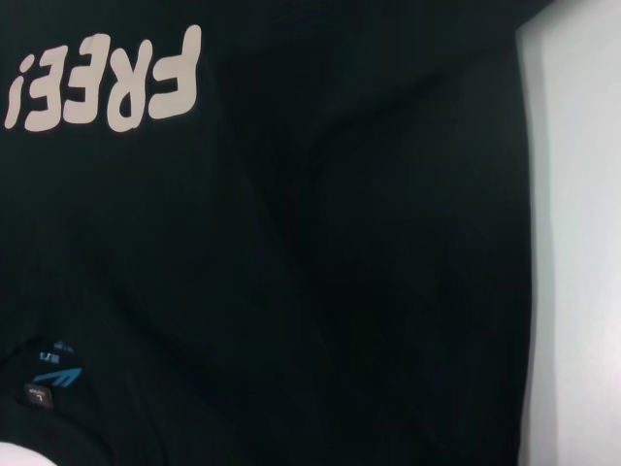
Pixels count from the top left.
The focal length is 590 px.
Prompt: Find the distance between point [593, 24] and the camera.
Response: 19.8 centimetres

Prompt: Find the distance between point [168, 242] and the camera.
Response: 29.5 centimetres

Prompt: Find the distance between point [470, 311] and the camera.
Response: 20.8 centimetres

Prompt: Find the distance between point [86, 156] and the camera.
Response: 34.6 centimetres

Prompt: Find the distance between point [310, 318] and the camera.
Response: 24.2 centimetres

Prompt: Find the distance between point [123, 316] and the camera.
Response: 30.4 centimetres

